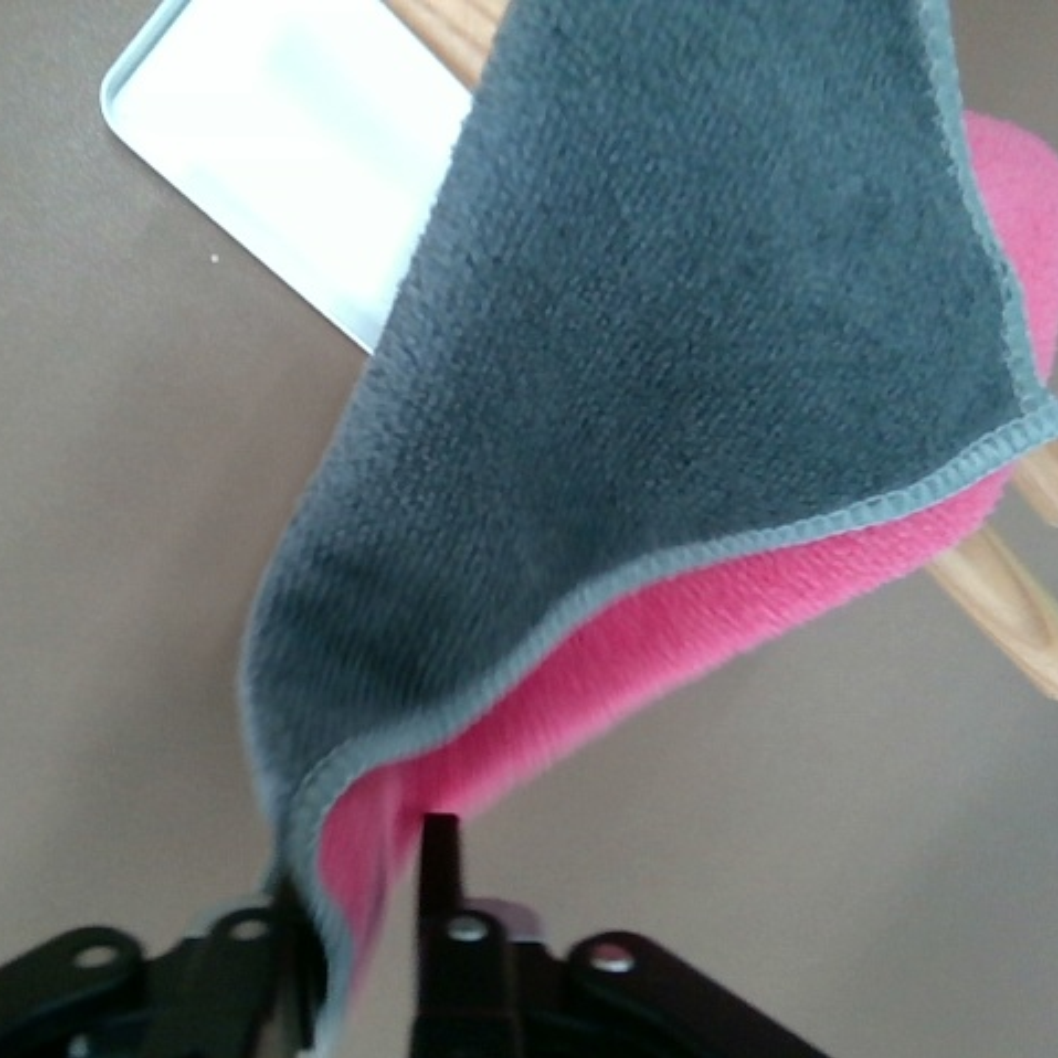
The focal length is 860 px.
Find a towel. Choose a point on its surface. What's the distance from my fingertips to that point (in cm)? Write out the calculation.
Where the fingertips would meet: at (381, 863), depth ≈ 16.4 cm
Towel: at (672, 332), depth ≈ 14.0 cm
Ahead = object depth - fingertip depth = 14.0 - 16.4 = -2.4 cm
Right of the fingertips ≈ 4.9 cm
Down from the fingertips ≈ -9.6 cm
Distance = √(ahead² + right² + down²) = √((-2.4)² + 4.9² + (-9.6)²) = 11.0 cm
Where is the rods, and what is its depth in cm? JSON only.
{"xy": [1025, 617], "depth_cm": 16.7}
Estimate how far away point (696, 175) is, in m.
0.14
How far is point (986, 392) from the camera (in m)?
0.14
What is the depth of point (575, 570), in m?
0.15
